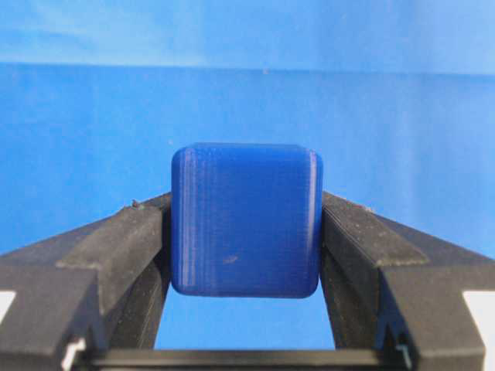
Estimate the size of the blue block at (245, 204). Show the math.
Physical size ≈ 4.0 cm
Endpoints: (243, 296), (247, 143)
Apparent size = √((247 - 243)² + (296 - 143)²) = 153 px
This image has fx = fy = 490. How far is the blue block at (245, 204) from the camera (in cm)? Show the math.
Depth = focal length × physical size / apparent size = 490 × 4.0 / 153 = 12.8 cm
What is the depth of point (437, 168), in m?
0.305
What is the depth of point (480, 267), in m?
0.091
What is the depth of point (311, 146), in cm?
30.1
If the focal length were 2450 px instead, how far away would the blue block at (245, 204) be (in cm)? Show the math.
Depth = focal length × physical size / apparent size = 2450 × 4.0 / 153 = 64.1 cm
